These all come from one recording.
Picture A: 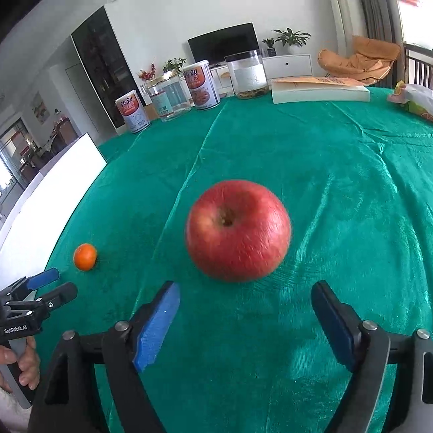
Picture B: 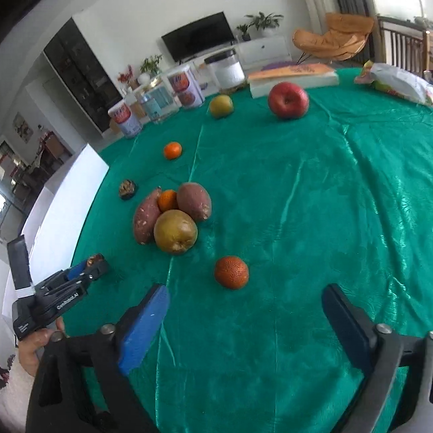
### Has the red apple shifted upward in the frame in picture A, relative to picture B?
no

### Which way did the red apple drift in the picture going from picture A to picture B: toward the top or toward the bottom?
toward the top

